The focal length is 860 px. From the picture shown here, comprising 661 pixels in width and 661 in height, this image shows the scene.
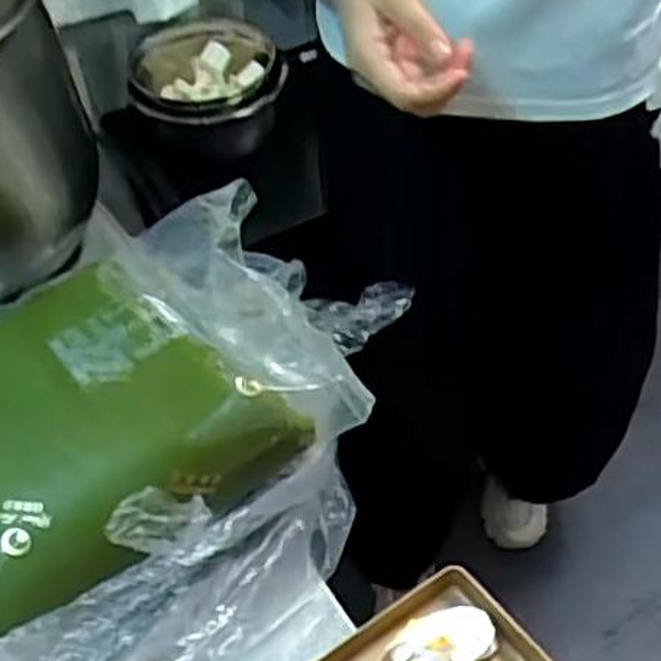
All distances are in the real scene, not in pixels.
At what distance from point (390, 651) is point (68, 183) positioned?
0.424 meters

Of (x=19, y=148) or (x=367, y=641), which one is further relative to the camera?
(x=19, y=148)

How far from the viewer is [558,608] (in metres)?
1.424

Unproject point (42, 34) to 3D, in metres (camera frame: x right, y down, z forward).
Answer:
(-0.190, -0.191, 0.667)

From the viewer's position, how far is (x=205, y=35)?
191.3 cm

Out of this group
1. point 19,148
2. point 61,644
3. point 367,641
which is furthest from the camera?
point 19,148

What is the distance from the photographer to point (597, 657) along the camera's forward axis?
4.295 feet

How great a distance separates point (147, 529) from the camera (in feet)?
1.600

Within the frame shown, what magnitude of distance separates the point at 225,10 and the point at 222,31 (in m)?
0.110

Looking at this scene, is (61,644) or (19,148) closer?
(61,644)

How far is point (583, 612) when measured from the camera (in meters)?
1.406

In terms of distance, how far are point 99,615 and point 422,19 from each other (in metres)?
0.425

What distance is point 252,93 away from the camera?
1.780 metres

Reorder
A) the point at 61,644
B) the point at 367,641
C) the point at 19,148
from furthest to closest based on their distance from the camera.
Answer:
1. the point at 19,148
2. the point at 367,641
3. the point at 61,644

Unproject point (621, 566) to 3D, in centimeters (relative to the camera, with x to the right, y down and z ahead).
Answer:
(52.4, 42.3, 146.5)

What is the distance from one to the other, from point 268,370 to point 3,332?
16.7 cm

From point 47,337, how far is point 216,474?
13.9 cm

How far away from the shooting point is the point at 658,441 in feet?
5.478

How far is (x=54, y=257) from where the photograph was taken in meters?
0.725

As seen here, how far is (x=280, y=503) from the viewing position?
1.798 ft

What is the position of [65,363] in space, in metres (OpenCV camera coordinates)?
(-0.156, 0.024, 0.545)

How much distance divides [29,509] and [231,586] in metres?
0.121
